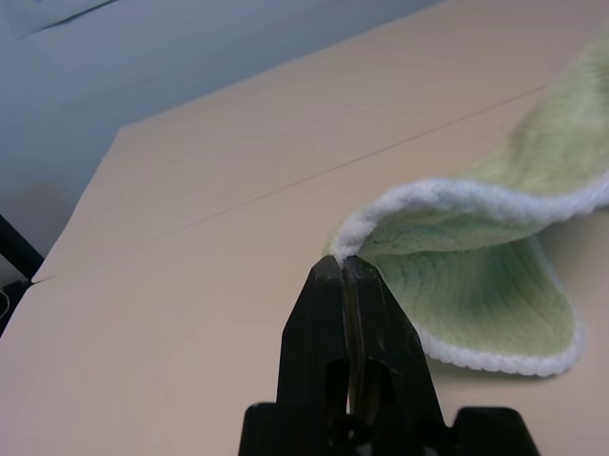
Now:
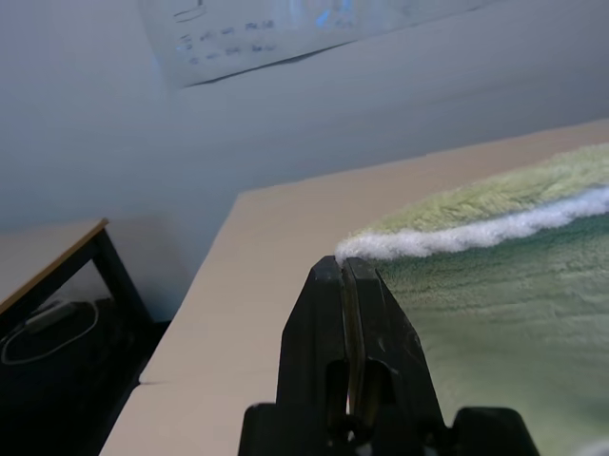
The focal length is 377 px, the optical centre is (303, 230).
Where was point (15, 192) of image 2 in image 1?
out of view
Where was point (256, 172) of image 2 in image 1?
[140, 114]
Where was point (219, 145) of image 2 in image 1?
[91, 91]
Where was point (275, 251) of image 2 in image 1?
[160, 164]
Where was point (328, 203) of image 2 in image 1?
[208, 116]
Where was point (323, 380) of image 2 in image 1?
on the gripper
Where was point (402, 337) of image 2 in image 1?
on the gripper
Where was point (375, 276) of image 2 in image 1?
on the gripper
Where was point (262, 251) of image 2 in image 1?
[147, 168]
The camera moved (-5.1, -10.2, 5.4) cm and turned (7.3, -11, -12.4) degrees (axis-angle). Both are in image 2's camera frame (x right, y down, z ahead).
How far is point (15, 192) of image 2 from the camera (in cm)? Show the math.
Same point in image 1: out of view, so can't triangulate
Depth by eye ≈ 137.6 cm
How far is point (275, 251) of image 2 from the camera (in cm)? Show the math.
Same point in image 1: (160, 164)
Lens distortion: small
With the camera's turn undone = (160, 164) rotated by (-7.3, 11, 12.4) degrees = (250, 195)
Parallax in y = 195 − 251 = -56 px
Pixels from centre = 195 − 230 = -35 px
Depth = (focal length × move down − pixels from centre × move ahead) ÷ parallax = (377 × (-10.2) − (-35) × 5.4) ÷ (-56) = (-3845.4 − (-189)) ÷ (-56) = -3656.4 ÷ (-56) = 65.3 cm
